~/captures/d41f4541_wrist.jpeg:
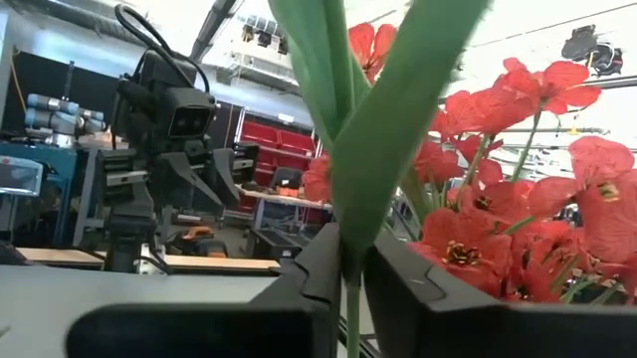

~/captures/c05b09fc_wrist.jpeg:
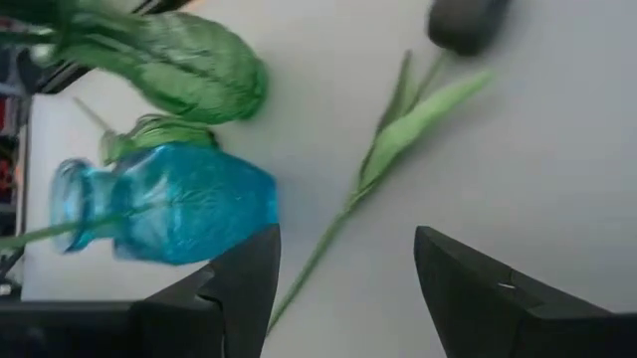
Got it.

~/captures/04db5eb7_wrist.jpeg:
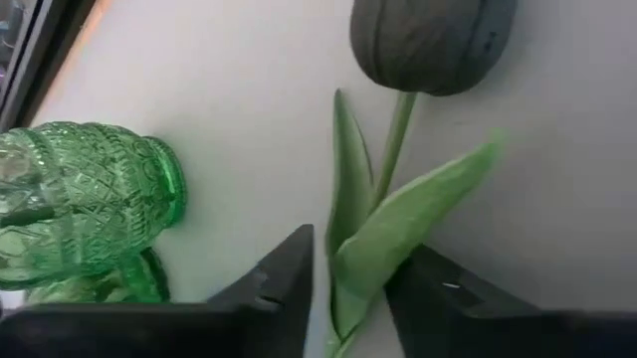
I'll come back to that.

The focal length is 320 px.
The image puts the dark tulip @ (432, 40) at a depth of seven centimetres.
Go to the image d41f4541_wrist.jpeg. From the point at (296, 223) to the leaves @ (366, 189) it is four hundred sixteen centimetres.
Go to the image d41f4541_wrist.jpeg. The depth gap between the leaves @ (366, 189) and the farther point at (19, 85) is two hundred ninety-one centimetres.
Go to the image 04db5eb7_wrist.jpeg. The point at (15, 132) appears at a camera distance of fourteen centimetres.
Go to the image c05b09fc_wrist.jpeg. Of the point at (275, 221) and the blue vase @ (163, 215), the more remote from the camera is the point at (275, 221).
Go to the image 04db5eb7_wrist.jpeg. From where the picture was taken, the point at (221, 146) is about sixteen centimetres away.
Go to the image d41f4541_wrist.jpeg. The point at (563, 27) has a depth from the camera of three hundred twenty-nine centimetres.
